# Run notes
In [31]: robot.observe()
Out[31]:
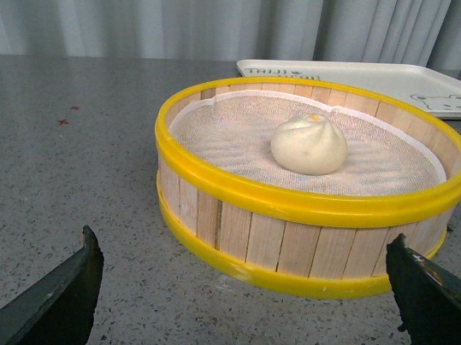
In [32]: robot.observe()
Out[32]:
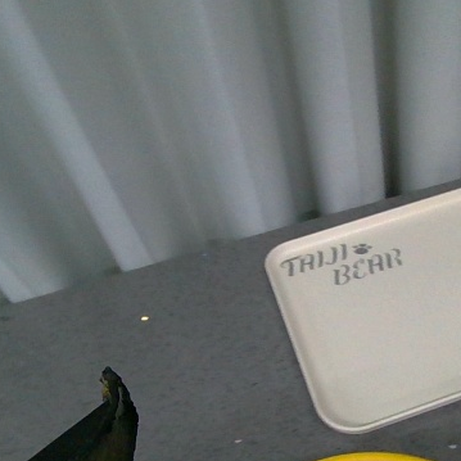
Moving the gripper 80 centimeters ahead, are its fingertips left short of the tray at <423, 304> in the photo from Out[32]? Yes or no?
no
